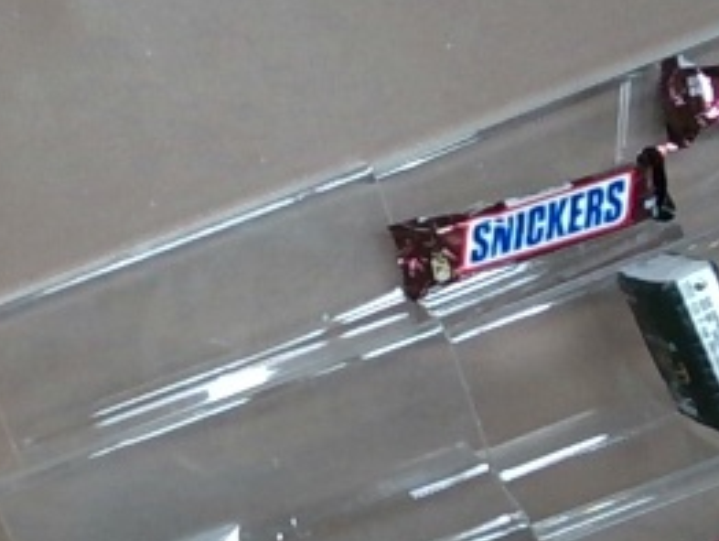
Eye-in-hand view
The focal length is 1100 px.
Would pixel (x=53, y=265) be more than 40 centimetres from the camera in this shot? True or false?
true
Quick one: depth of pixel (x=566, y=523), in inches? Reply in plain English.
Relative to the camera, pixel (x=566, y=523) sits at a depth of 22.6 inches.
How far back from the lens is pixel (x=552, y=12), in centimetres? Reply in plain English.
From where the picture was taken, pixel (x=552, y=12) is about 57.8 centimetres away.
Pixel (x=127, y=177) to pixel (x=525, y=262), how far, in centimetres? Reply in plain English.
The straight-line distance between pixel (x=127, y=177) and pixel (x=525, y=262) is 20.6 centimetres.
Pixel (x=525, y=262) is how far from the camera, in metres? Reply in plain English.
The z-distance from the camera to pixel (x=525, y=262) is 0.548 metres.
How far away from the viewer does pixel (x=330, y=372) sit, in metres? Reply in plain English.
The z-distance from the camera to pixel (x=330, y=372) is 0.538 metres.
